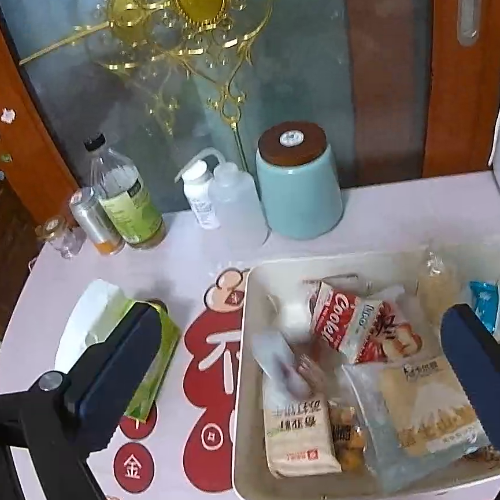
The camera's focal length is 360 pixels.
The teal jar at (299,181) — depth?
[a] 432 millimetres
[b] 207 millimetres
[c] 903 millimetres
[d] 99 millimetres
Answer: a
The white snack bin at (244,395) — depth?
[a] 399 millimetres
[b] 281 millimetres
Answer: b
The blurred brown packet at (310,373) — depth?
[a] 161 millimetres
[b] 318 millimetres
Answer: b
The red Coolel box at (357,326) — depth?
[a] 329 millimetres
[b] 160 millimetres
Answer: a
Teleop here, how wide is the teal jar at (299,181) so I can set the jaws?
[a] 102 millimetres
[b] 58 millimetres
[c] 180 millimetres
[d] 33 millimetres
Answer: a
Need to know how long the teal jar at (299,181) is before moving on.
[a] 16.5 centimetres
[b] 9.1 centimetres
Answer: a
